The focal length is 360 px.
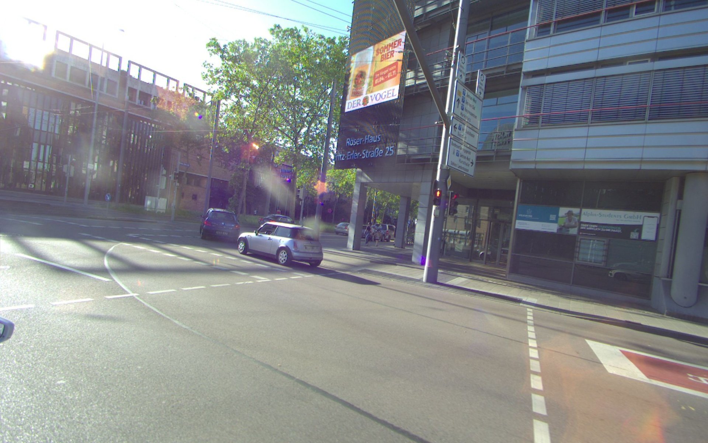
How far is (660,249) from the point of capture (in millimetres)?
12276

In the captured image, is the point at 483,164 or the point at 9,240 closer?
the point at 9,240

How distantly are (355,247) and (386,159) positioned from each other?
19.5ft

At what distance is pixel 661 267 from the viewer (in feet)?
38.9

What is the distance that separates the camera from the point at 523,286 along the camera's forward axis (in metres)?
14.1

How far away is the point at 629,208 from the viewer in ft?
43.2

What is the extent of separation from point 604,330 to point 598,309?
102 inches

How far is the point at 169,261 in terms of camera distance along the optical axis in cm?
988

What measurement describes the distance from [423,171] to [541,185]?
5.28 meters

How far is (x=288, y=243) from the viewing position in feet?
40.8

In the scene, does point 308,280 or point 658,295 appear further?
point 658,295

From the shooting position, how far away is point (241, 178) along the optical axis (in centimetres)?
3105

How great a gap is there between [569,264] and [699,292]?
3873 mm

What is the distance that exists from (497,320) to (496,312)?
44.2 inches

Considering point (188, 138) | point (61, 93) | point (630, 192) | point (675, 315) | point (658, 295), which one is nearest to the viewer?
point (675, 315)

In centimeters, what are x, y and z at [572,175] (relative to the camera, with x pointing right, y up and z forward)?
(806, 202, 1356)

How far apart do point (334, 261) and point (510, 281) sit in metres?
7.39

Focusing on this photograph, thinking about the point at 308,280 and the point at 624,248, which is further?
the point at 624,248

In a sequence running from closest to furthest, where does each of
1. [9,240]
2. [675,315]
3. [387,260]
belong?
[9,240] → [675,315] → [387,260]

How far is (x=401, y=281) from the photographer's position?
495 inches

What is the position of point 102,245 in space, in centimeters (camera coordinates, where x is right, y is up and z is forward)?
(-762, -41, 1094)

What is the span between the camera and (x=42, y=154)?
43458 mm

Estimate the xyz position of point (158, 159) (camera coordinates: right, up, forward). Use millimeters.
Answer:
(-30568, 10741, 56377)
